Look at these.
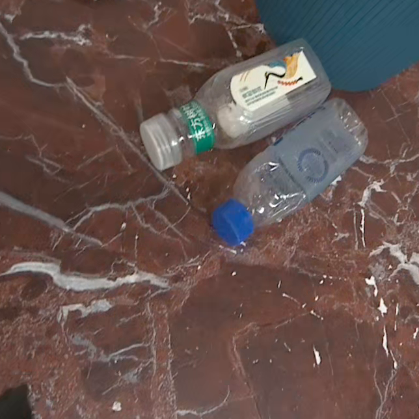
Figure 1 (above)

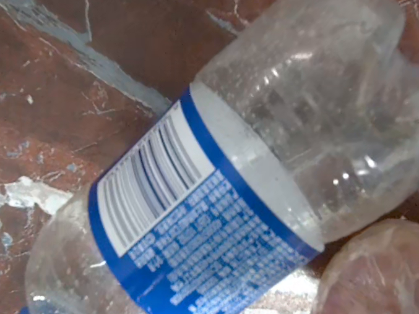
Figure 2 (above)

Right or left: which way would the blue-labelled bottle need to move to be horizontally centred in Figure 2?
Left.
